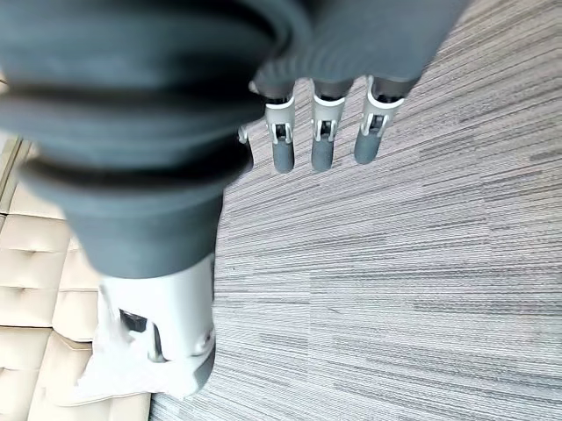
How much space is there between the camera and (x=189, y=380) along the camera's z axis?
96mm

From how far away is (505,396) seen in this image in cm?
48.7

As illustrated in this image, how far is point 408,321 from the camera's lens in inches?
24.64

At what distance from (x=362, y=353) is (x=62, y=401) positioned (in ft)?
3.608

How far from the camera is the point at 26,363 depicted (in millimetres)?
1365

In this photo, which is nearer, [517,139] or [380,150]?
[517,139]

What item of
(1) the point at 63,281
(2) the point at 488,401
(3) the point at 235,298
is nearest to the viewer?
(2) the point at 488,401

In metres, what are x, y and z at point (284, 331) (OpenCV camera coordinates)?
(0.058, 0.326, 0.856)

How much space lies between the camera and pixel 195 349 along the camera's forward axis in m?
0.078

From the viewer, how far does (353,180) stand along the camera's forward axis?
2.638ft

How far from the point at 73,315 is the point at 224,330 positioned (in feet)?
2.155

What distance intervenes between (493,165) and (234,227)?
0.849 m

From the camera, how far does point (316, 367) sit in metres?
0.756

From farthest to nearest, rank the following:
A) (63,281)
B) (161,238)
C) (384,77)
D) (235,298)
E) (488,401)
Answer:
(63,281)
(235,298)
(488,401)
(384,77)
(161,238)

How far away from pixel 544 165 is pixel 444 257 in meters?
0.247

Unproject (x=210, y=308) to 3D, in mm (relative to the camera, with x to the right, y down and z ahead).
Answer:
(-15, 23, 76)

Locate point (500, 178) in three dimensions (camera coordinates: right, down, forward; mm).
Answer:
(478, -98, 565)

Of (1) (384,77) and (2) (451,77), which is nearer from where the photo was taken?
(1) (384,77)

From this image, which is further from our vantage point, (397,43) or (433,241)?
(433,241)

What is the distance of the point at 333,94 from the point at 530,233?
0.615m

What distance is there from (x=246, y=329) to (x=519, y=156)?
0.871 metres

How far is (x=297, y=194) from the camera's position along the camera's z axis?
0.948 meters

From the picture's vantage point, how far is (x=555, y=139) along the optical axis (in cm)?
51.7
